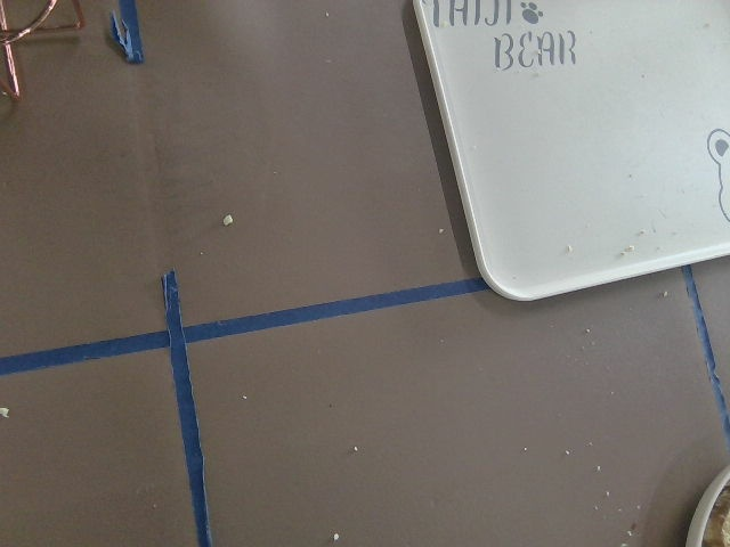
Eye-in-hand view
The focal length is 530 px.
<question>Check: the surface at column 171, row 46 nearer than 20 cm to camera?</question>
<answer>No.</answer>
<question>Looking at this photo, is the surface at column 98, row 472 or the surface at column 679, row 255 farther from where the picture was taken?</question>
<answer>The surface at column 679, row 255.</answer>
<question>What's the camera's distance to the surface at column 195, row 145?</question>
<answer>33.6 cm.</answer>
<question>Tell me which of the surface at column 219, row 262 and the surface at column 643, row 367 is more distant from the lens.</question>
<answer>The surface at column 643, row 367.</answer>
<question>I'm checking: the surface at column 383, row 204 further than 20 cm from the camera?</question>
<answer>Yes.</answer>
